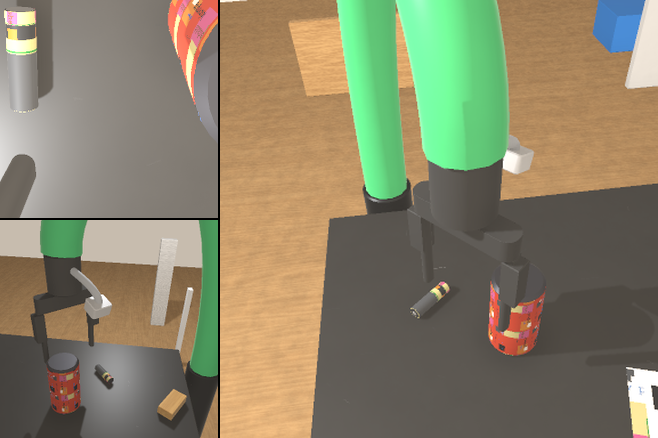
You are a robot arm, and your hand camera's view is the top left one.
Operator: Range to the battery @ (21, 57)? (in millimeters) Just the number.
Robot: 230
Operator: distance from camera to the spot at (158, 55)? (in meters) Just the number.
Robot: 0.242
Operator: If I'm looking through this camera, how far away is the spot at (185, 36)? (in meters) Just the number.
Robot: 0.150
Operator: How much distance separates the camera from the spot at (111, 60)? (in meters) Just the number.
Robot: 0.246
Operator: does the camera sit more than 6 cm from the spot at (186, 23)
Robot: yes
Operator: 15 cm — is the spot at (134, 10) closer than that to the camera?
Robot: no
